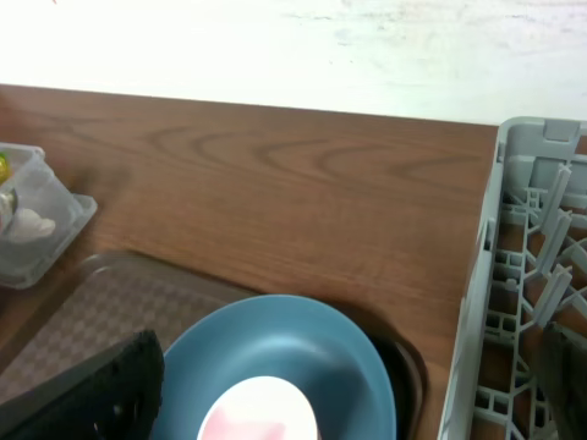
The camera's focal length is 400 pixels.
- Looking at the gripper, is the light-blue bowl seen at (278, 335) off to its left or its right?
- Left
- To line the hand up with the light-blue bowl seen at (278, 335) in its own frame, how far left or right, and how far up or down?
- Left by 60 mm, then down by 170 mm
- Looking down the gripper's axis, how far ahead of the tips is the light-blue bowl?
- Roughly 206 mm
